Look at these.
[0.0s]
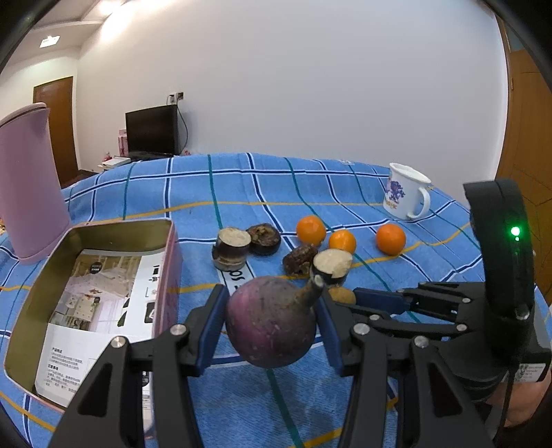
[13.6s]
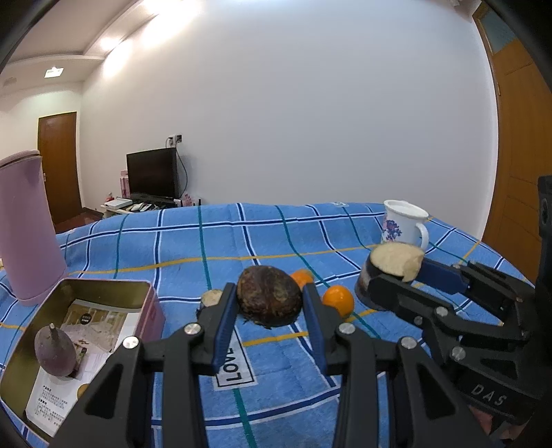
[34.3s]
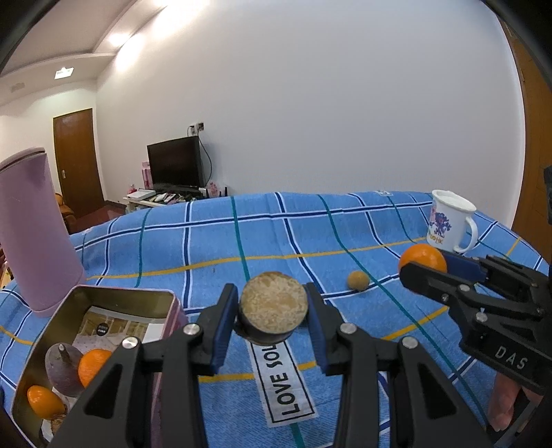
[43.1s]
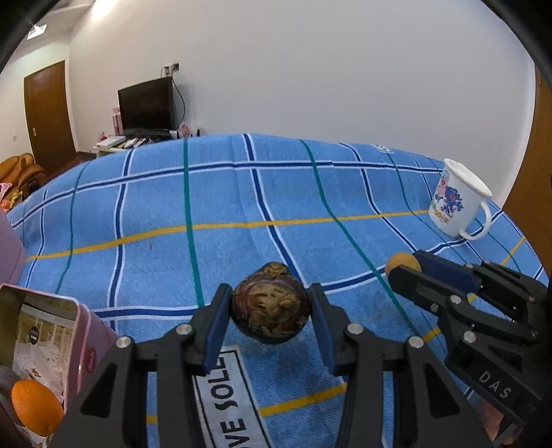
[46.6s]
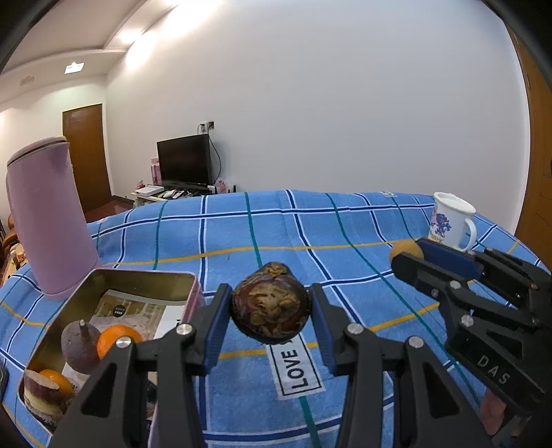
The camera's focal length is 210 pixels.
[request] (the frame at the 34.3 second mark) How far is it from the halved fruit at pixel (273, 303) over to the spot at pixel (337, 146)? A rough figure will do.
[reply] 128 centimetres.
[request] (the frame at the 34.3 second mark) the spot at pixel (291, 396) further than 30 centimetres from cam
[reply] No.
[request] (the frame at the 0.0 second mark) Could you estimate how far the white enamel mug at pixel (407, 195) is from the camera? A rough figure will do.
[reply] 34 centimetres.
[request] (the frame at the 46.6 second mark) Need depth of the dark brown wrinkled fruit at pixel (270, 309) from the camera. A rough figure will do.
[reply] 10 centimetres.
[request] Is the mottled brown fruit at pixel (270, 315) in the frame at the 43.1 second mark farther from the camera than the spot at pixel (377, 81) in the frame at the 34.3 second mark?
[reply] No.
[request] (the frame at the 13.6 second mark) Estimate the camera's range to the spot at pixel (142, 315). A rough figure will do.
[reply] 15 centimetres.
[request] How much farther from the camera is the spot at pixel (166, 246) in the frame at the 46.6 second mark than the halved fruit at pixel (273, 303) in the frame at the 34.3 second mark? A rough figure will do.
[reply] 20 centimetres.
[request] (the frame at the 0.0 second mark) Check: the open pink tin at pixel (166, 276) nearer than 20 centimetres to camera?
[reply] Yes.
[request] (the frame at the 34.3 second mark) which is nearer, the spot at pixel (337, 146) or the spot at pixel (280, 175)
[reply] The spot at pixel (337, 146).
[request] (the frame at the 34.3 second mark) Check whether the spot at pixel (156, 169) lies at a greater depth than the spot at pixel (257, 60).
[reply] Yes.
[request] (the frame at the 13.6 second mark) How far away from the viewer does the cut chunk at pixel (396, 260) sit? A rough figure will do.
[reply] 11 centimetres.
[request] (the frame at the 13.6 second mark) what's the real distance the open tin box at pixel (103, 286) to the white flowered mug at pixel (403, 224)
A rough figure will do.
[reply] 47 centimetres.
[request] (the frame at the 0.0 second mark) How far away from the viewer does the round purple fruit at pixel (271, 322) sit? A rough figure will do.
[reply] 9 centimetres.
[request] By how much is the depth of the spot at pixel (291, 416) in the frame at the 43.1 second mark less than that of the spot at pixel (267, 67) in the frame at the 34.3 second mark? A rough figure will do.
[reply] 102 centimetres.
